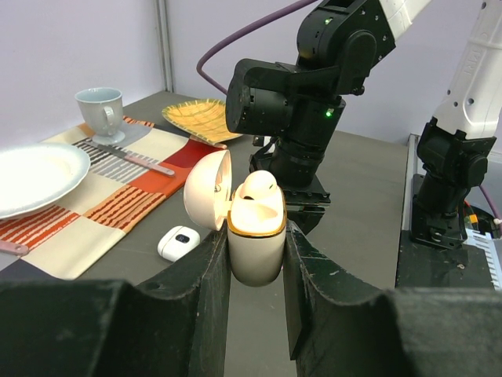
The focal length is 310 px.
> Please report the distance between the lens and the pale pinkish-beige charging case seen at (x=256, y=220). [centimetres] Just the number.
11.2
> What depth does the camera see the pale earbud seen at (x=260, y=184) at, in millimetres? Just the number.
132
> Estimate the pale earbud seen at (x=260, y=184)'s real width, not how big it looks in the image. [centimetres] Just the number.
1.5
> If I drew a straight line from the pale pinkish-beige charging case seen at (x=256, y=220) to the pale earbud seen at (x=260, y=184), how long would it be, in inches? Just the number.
0.9
